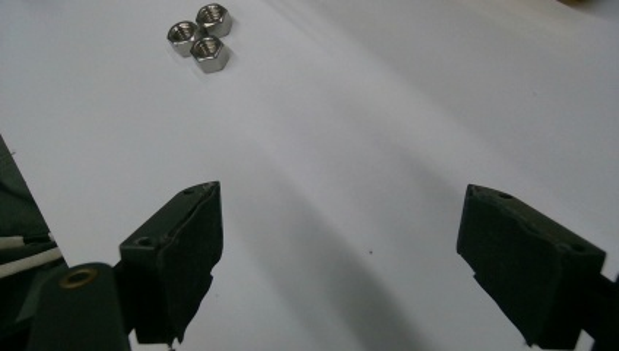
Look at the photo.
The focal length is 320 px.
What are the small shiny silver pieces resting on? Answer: They are resting on a plain white surface.
Which is at less depth: the point at (72, 209) or the nuts @ (200, 37)? Answer: the point at (72, 209)
How much further from the camera does the point at (429, 46) appear to be than the point at (530, 114), in centimeters? Answer: 2.6 centimeters
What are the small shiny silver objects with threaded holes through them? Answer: Metal nuts
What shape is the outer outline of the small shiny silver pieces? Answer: Their outer outline is hexagonal.
